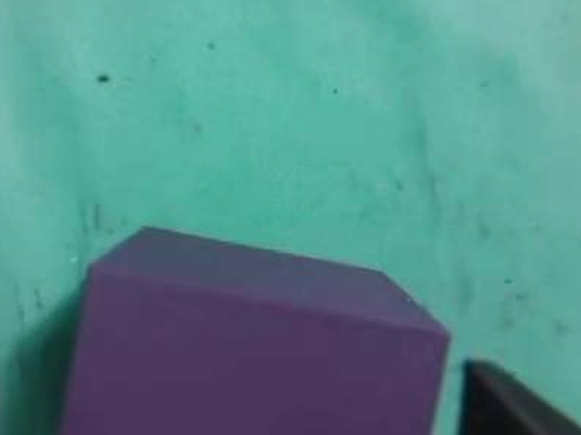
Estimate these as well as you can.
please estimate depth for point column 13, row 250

16.1 cm

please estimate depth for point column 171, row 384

11.2 cm

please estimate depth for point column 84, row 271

16.2 cm

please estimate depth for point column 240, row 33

16.2 cm

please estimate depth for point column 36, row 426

9.5 cm

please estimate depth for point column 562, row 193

16.8 cm

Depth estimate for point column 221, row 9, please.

16.1 cm

